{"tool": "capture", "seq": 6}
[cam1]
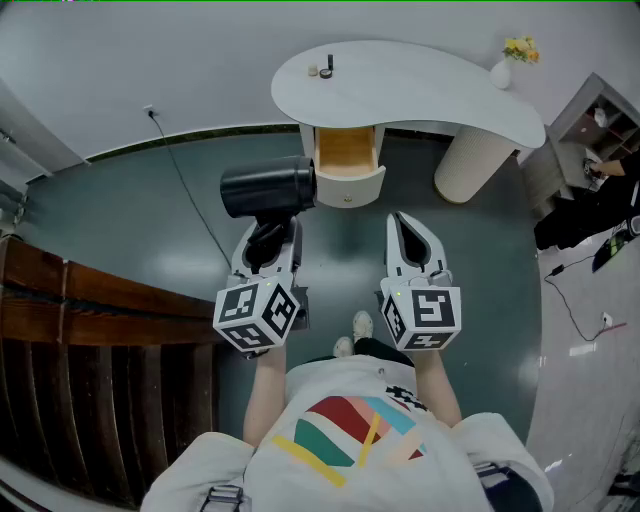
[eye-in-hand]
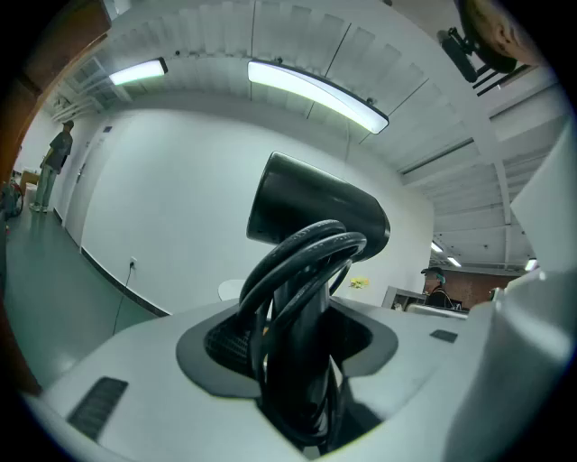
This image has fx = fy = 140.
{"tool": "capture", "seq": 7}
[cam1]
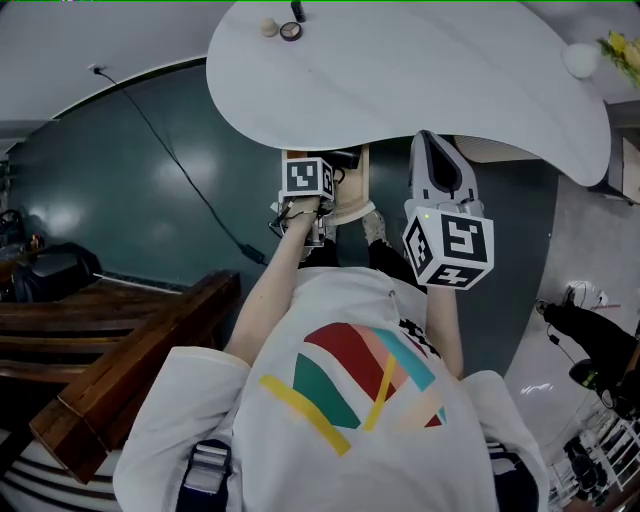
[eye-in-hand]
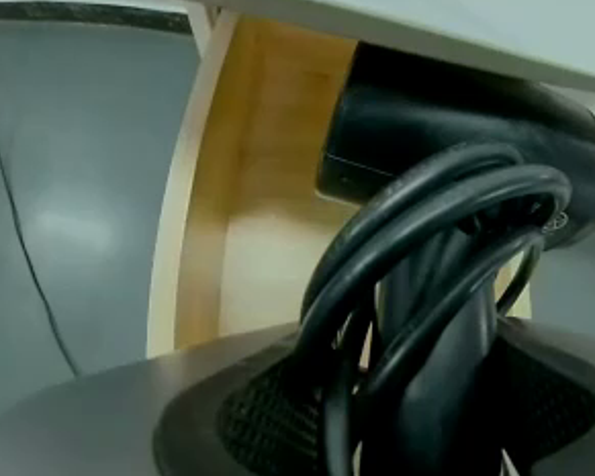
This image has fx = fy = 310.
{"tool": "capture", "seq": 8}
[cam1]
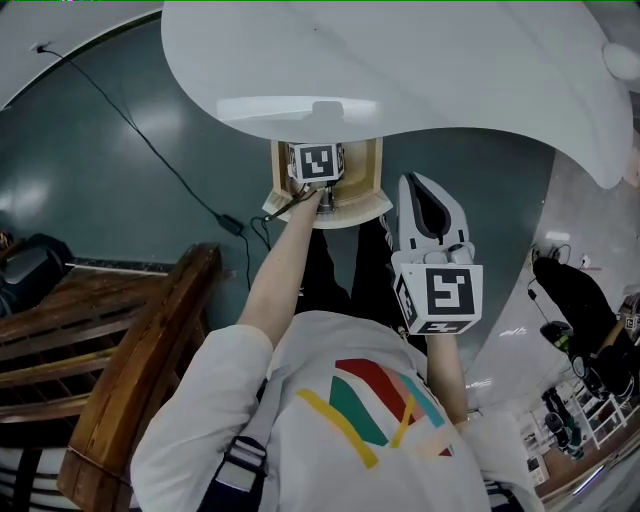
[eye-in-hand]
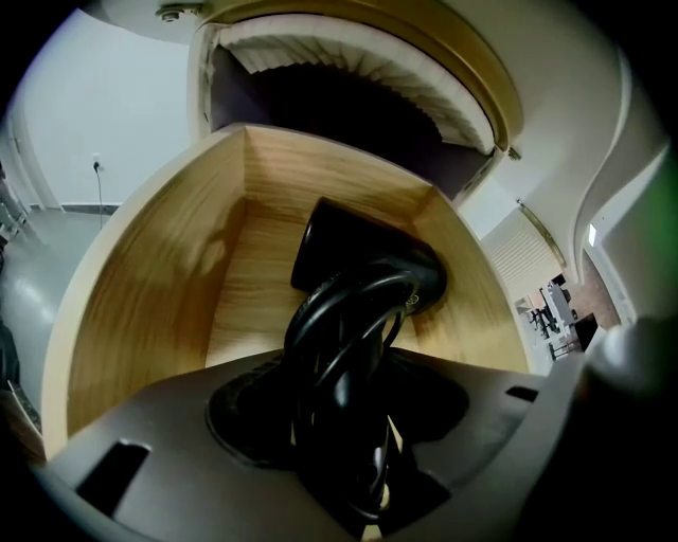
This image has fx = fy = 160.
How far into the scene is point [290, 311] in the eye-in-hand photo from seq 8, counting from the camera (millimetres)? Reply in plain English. Estimated at 131 millimetres.
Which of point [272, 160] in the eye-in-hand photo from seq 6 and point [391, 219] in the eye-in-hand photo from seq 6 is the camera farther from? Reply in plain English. The more distant is point [391, 219] in the eye-in-hand photo from seq 6.
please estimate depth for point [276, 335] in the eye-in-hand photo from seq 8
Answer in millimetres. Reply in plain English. About 118 millimetres from the camera.
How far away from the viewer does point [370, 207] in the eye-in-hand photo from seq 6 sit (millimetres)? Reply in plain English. I'd say 109 millimetres.
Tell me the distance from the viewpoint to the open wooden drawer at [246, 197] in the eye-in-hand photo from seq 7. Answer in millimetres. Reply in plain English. 272 millimetres or so.
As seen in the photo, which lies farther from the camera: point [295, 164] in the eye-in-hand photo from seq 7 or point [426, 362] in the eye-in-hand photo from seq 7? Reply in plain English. Point [295, 164] in the eye-in-hand photo from seq 7 is deeper.
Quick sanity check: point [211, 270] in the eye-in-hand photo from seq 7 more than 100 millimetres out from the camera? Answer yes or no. Yes.
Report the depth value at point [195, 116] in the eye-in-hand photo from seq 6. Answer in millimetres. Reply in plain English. The depth is 1125 millimetres.
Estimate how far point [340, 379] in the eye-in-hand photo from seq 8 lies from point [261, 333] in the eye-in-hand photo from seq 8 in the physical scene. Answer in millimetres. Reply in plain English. I'd say 75 millimetres.
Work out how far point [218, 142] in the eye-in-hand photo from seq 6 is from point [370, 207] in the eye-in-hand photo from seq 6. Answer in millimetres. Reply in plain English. It comes to 1571 millimetres.
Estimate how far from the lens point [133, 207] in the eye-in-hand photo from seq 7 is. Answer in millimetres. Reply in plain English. I'd say 831 millimetres.
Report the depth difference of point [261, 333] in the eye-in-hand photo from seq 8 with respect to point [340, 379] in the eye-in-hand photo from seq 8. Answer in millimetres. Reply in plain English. It's 42 millimetres deeper.
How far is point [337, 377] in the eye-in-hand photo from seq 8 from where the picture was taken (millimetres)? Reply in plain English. Depth: 72 millimetres.
